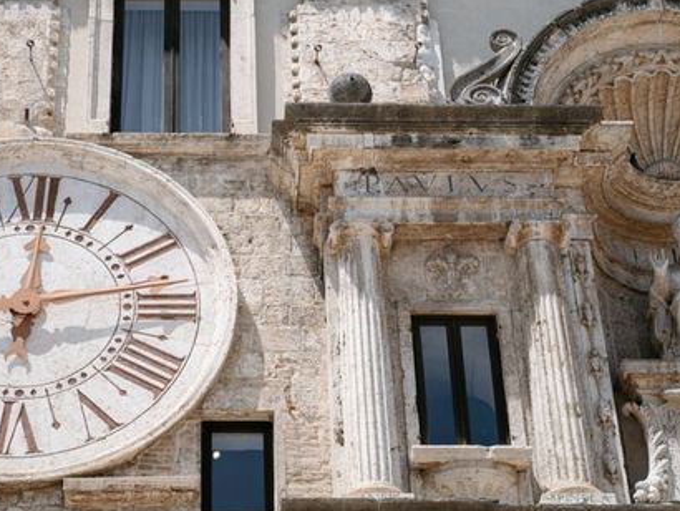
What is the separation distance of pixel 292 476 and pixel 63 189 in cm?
276

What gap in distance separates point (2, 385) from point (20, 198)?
1.57 m

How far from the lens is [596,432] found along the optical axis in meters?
11.6

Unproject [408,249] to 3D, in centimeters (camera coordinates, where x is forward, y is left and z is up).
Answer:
(1239, -46, 4)

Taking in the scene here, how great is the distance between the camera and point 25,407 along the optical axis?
11.8 m

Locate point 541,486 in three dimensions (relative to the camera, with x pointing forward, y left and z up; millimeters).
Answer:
(11277, -1225, -1406)

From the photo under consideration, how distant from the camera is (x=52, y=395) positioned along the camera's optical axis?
466 inches

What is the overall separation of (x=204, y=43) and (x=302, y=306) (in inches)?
107

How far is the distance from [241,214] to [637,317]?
289 cm

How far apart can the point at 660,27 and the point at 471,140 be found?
2.34 meters

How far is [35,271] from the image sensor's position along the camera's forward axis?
12.3 meters

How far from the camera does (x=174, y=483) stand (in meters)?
11.4

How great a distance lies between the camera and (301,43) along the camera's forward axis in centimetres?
1393

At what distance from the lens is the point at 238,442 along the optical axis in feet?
39.2

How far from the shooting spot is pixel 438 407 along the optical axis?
11.8 metres

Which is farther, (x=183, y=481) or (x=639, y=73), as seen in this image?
(x=639, y=73)

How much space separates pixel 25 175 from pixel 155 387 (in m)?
2.00

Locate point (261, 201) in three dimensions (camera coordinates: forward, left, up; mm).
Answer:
(12977, 556, 380)

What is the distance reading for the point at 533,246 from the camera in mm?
12257
